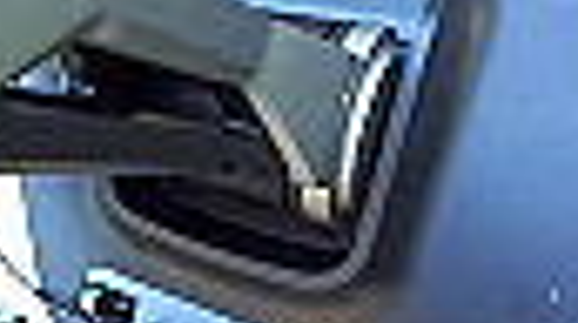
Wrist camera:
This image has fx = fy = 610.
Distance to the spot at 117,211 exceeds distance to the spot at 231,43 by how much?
8.1 in
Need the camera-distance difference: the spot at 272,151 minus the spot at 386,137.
-2.8 in
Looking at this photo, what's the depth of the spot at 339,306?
16.0 in
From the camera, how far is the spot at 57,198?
19.3 in
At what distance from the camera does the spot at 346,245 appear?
15.6 in
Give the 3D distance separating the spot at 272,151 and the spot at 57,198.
10.6 in
